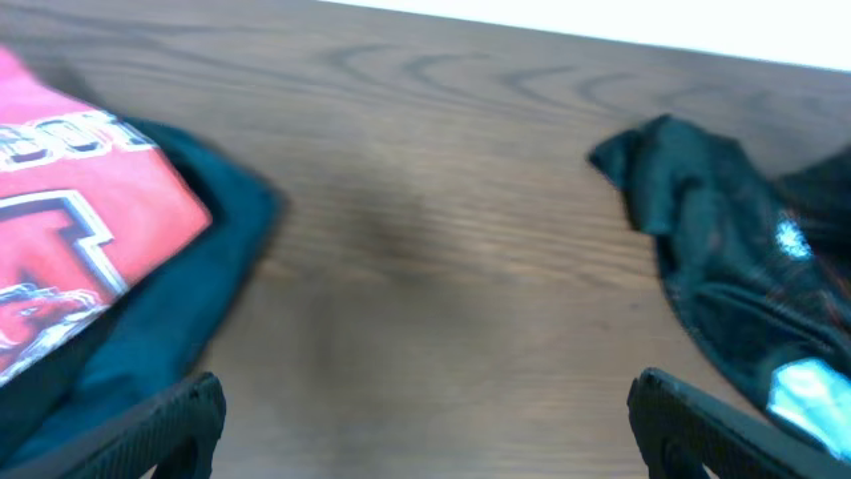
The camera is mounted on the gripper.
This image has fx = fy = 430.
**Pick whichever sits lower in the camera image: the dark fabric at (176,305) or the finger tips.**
The finger tips.

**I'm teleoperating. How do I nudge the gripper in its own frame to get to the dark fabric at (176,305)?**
Left by 0.153 m, down by 0.078 m, forward by 0.145 m.

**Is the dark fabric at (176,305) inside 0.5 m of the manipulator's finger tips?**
Yes.

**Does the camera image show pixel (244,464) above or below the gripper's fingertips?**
Below.

